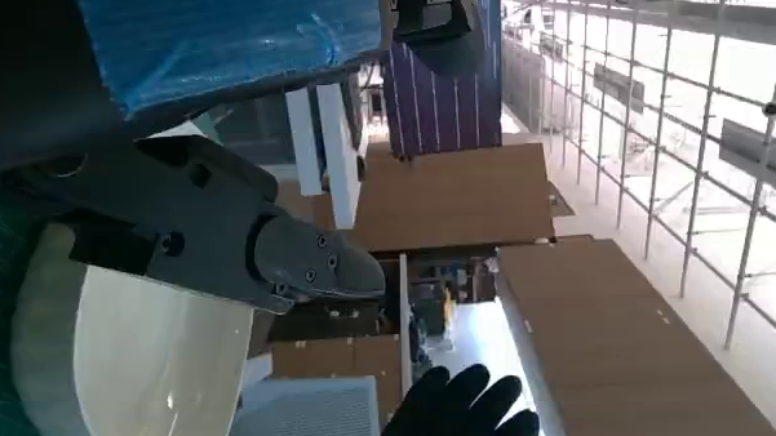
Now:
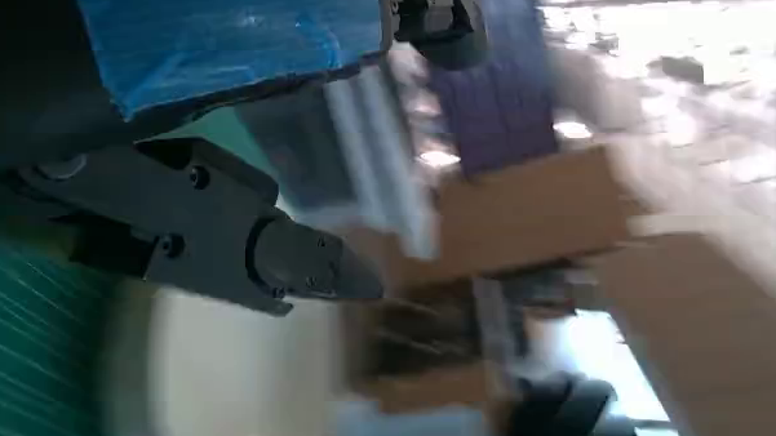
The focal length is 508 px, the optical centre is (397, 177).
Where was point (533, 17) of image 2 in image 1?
[497, 11]
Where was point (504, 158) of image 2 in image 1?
[444, 144]
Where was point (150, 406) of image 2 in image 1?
[70, 362]
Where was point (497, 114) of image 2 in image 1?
[444, 101]
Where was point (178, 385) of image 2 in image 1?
[97, 339]
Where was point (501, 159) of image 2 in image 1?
[442, 145]
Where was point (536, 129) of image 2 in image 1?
[479, 122]
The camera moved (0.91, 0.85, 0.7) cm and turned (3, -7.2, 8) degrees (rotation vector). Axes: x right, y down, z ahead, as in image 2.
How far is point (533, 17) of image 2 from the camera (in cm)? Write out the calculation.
Match in image 1: (497, 11)
Lens distortion: small
Without the rotation = (497, 11) rotated by (-3, 7.2, -8) degrees = (540, 19)
Disparity in x = 540 - 533 = 7 px, too small to triangulate
Depth ≈ 146.4 cm
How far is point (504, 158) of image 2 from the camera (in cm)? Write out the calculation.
Match in image 1: (444, 144)
Lens distortion: small
Without the rotation = (444, 144) rotated by (-3, 7.2, -8) degrees = (506, 159)
Disparity in x = 506 - 504 = 2 px, too small to triangulate
Depth ≈ 163.3 cm
